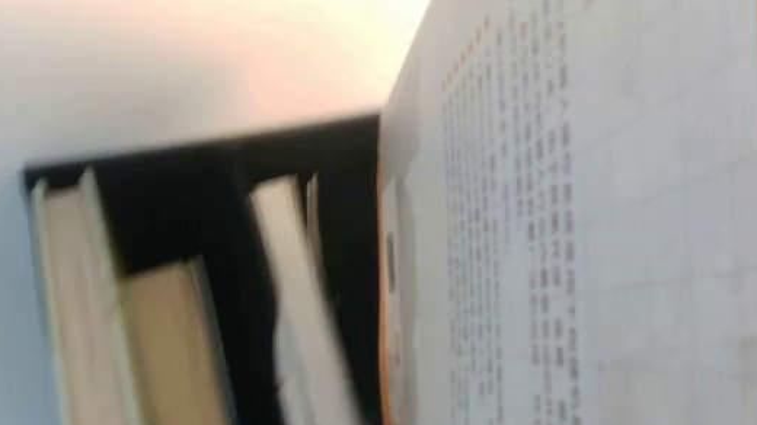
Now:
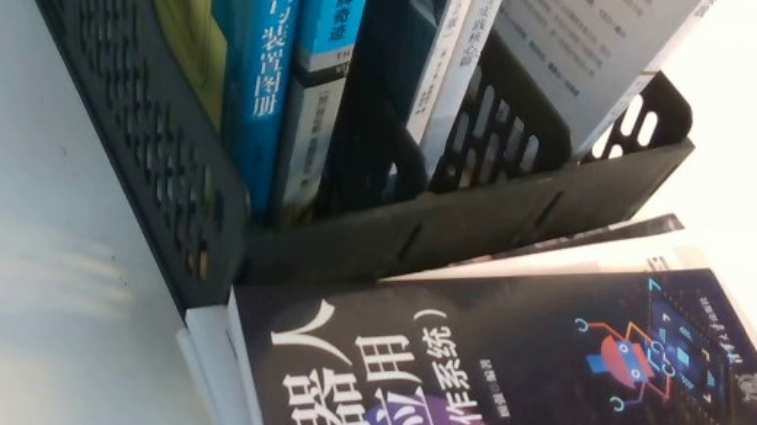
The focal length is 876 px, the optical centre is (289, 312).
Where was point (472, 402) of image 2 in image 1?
out of view
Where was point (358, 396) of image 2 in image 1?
out of view
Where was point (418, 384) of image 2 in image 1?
out of view
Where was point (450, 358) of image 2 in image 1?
out of view
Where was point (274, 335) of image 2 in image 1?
out of view
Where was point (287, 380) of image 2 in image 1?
out of view
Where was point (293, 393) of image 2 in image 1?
out of view
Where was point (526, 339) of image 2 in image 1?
out of view
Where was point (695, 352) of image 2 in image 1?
out of view
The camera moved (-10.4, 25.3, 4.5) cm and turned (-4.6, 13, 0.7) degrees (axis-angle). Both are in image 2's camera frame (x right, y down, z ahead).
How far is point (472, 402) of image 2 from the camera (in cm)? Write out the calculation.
Match in image 1: out of view, so can't triangulate
Estimated depth ≈ 35.4 cm
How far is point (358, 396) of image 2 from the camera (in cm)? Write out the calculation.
Match in image 1: out of view, so can't triangulate
Estimated depth ≈ 34.0 cm
